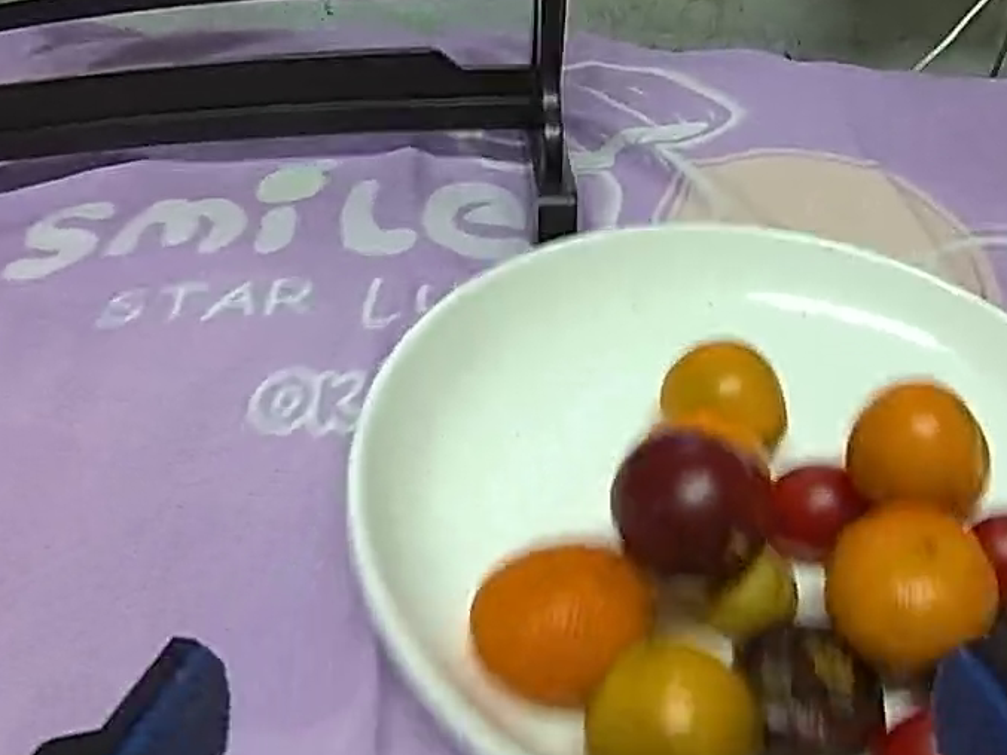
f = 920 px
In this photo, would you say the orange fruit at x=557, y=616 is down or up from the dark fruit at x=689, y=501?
Down
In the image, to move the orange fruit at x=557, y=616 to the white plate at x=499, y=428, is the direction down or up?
Up
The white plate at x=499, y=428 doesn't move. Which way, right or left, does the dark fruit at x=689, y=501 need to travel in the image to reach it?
Left
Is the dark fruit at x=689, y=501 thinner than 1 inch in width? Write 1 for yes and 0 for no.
0
